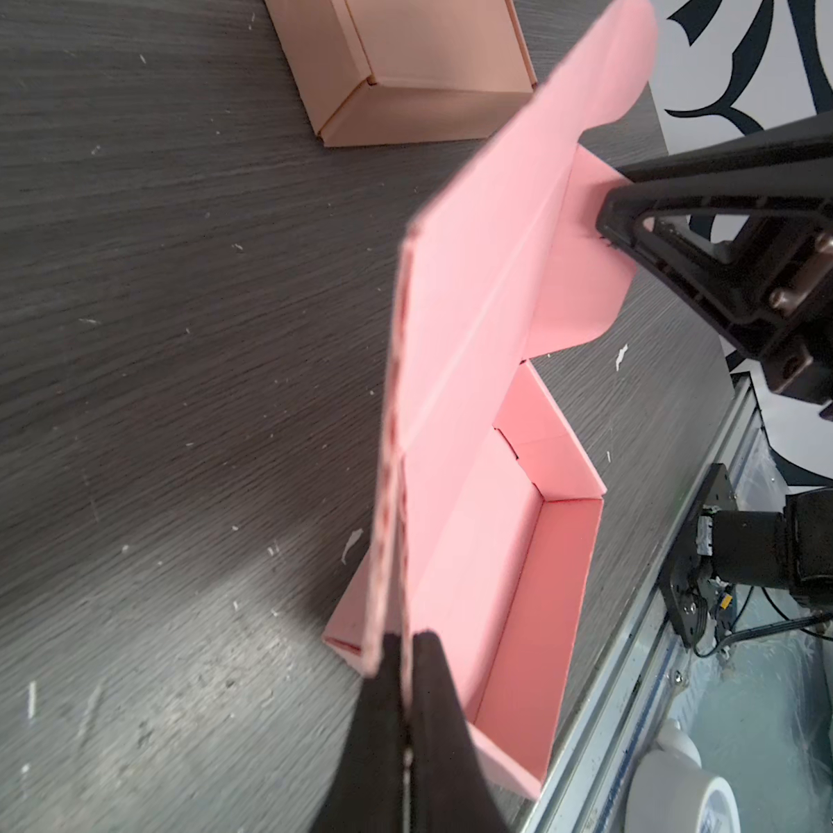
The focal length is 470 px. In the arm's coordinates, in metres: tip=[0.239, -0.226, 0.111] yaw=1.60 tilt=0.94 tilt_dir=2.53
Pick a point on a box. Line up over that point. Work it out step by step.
Box: at (407, 71)
Spot straight below the gripper: (224, 601)
Gap right in the picture ≈ 0.046 m
Gap up in the picture ≈ 0.208 m
Picture right, in the arm's axes = (cos(yaw), sin(yaw)) = (cos(1.60), sin(1.60)) = (-0.029, 1.000)
Picture up, in the arm's axes = (-sin(yaw), cos(yaw)) = (-1.000, -0.029)
Move = gap right × picture right + gap up × picture up = 0.046 × (-0.029, 1.000) + 0.208 × (-1.000, -0.029) = (-0.209, 0.040) m
Goal = tip + move = (0.239, -0.226) + (-0.209, 0.040) = (0.030, -0.186) m
Distance to move = √((-0.209)² + 0.040²) = 0.213 m
Lined up to begin with (within 0.02 m)? 0.213 ≥ 0.02, so no
